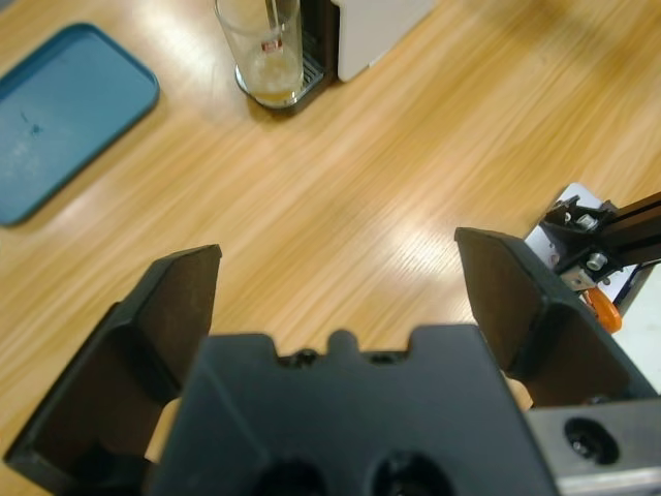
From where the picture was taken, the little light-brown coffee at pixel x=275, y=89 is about 31.4 cm away.
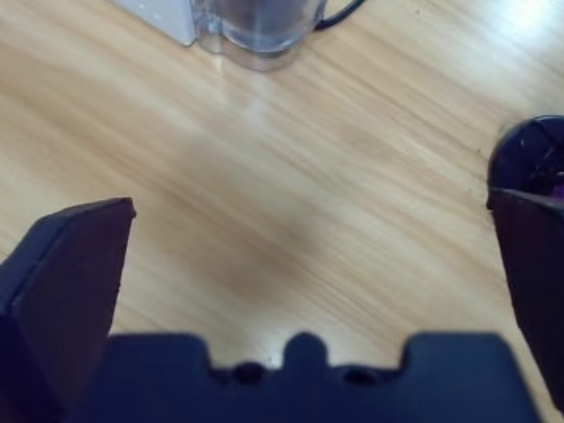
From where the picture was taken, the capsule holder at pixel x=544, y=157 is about 33.3 cm away.
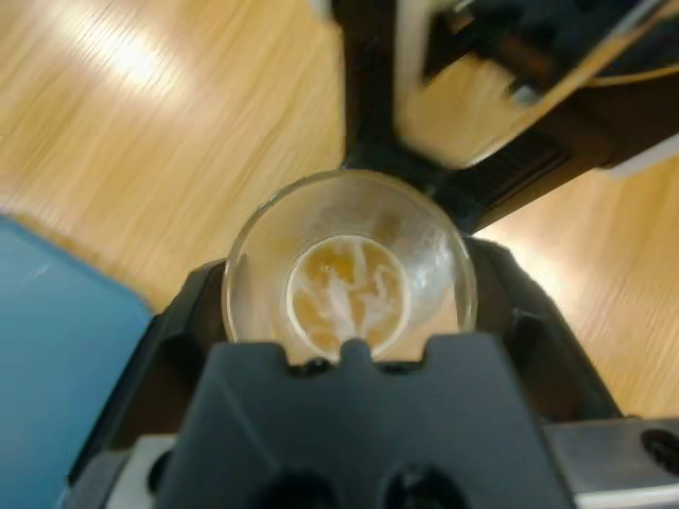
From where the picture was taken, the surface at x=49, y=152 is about 19.9 cm away.
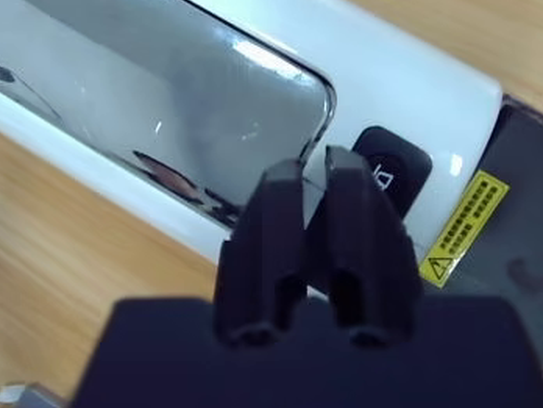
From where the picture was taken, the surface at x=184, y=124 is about 13.0 cm away.
